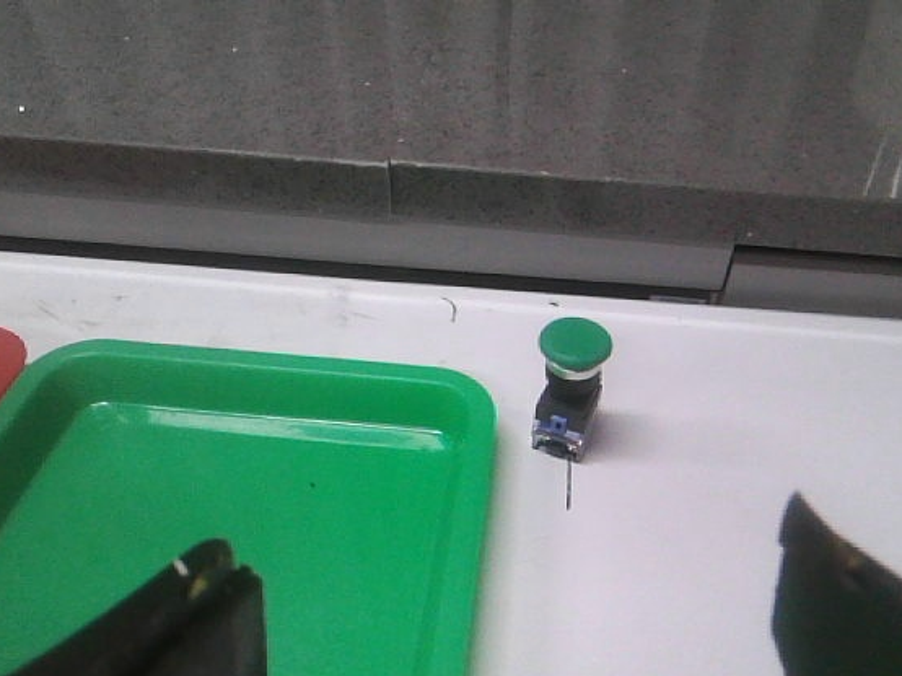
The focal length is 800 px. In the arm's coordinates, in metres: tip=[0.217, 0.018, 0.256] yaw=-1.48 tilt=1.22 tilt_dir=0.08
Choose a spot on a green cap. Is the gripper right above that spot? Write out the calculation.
Green cap: at (575, 342)
Where the gripper would land: below the picture
Offset right in the picture: about 0.037 m
Offset up in the picture: about 0.252 m
Picture right, in the arm's axes = (cos(yaw), sin(yaw)) = (cos(-1.48), sin(-1.48)) = (0.091, -0.996)
Picture up, in the arm's axes = (-sin(yaw), cos(yaw)) = (0.996, 0.091)
Move = offset right * picture right + offset up * picture up = 0.037 * (0.091, -0.996) + 0.252 * (0.996, 0.091) = (0.254, -0.014) m
Target = tip + move = (0.217, 0.018) + (0.254, -0.014) = (0.471, 0.004) m
Length of the move = sqrt(0.254^2 + (-0.014)^2) = 0.254 m
Lined up (within 0.02 m)? 0.254 >= 0.02, so no
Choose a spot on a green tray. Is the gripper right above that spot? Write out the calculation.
Green tray: at (341, 473)
Where the gripper would land: below the picture
Offset right in the picture: about -0.089 m
Offset up in the picture: about 0.225 m
Picture right, in the arm's axes = (cos(yaw), sin(yaw)) = (cos(-1.48), sin(-1.48)) = (0.091, -0.996)
Picture up, in the arm's axes = (-sin(yaw), cos(yaw)) = (0.996, 0.091)
Move = offset right * picture right + offset up * picture up = -0.089 * (0.091, -0.996) + 0.225 * (0.996, 0.091) = (0.216, 0.109) m
Target = tip + move = (0.217, 0.018) + (0.216, 0.109) = (0.433, 0.127) m
Length of the move = sqrt(0.216^2 + 0.109^2) = 0.242 m
Lined up (within 0.02 m)? 0.242 >= 0.02, so no
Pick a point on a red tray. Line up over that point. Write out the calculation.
Red tray: at (7, 342)
Where the gripper would land: below the picture
Offset right in the picture: about -0.283 m
Offset up in the picture: about 0.294 m
Picture right, in the arm's axes = (cos(yaw), sin(yaw)) = (cos(-1.48), sin(-1.48)) = (0.091, -0.996)
Picture up, in the arm's axes = (-sin(yaw), cos(yaw)) = (0.996, 0.091)
Move = offset right * picture right + offset up * picture up = -0.283 * (0.091, -0.996) + 0.294 * (0.996, 0.091) = (0.267, 0.309) m
Target = tip + move = (0.217, 0.018) + (0.267, 0.309) = (0.484, 0.327) m
Length of the move = sqrt(0.267^2 + 0.309^2) = 0.408 m
Lined up before the move (within 0.02 m)? 0.408 >= 0.02, so no
